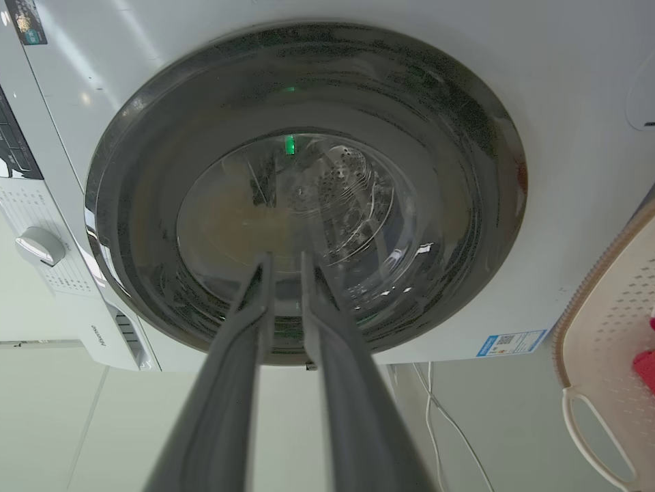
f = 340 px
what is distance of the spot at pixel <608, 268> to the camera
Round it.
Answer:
Roughly 40 centimeters from the viewpoint.
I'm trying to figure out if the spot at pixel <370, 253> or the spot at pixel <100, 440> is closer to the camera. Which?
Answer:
The nearer one is the spot at pixel <370, 253>.
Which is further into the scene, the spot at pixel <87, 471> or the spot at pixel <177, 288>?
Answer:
The spot at pixel <87, 471> is further away.
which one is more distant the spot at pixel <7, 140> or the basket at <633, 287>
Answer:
Probably the basket at <633, 287>.
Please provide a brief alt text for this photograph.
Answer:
Gripper facing a closed front-loading washing machine
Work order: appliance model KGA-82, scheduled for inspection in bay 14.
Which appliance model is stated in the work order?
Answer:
KGA-82
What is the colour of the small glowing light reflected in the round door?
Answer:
Green
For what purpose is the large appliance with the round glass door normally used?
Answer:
Washing clothes
